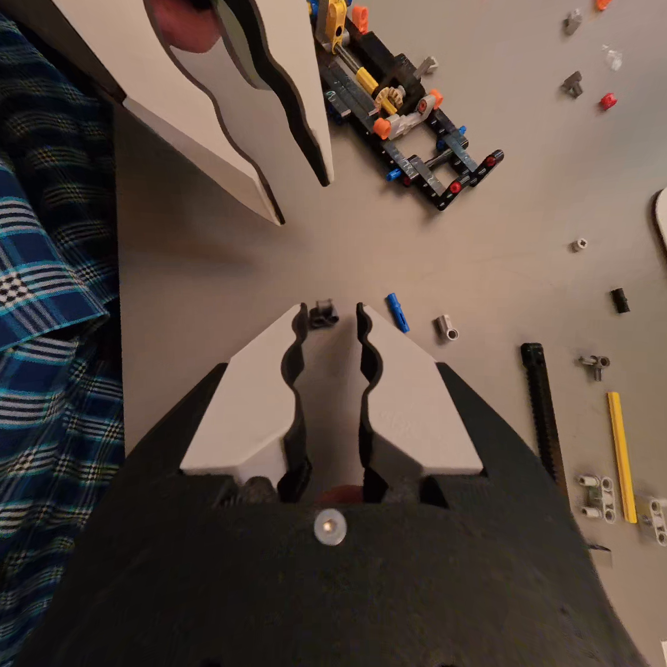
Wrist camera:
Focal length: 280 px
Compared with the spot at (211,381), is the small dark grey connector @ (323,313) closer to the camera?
No.
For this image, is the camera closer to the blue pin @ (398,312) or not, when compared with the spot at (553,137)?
Yes.
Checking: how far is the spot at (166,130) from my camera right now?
Approximately 9.6 centimeters.
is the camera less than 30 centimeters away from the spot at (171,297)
Yes.
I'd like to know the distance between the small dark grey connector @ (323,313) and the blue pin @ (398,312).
Approximately 4.3 centimeters.
